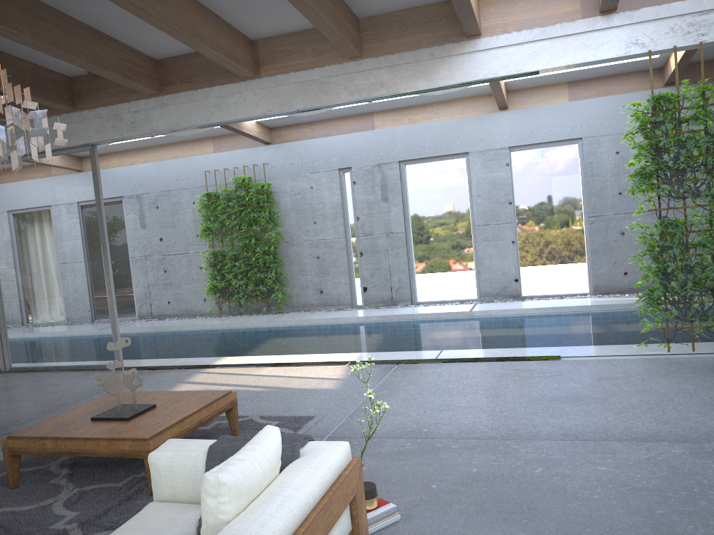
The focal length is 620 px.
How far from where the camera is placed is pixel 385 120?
10605 millimetres

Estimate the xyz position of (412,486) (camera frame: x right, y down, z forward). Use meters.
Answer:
(0.31, 1.21, 3.42)

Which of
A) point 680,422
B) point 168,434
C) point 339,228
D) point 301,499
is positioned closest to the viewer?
point 301,499

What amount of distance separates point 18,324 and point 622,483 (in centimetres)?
751

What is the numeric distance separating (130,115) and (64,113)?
0.91 metres

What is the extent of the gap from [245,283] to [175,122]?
15.9 ft

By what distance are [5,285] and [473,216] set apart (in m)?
6.95

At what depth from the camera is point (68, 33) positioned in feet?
18.4

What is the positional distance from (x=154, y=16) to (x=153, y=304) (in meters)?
8.19

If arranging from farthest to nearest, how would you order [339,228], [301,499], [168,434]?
1. [339,228]
2. [168,434]
3. [301,499]

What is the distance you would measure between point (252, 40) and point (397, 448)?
4548 mm

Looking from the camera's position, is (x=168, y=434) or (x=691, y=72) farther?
(x=691, y=72)

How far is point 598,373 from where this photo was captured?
5.32m

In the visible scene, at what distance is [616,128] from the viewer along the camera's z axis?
9.45 metres

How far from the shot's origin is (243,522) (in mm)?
2058

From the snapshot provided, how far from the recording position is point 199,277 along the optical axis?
11878 millimetres

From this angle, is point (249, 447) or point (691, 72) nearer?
point (249, 447)

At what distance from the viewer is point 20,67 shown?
6.53 meters

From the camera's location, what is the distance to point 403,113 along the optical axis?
1051 centimetres

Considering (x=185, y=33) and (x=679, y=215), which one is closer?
(x=185, y=33)

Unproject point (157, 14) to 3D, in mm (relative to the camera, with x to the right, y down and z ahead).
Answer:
(-1583, -2010, 4917)

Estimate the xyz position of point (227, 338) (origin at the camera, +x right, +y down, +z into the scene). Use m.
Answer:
(-1.99, 1.09, 9.52)

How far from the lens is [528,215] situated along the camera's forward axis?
10024 mm
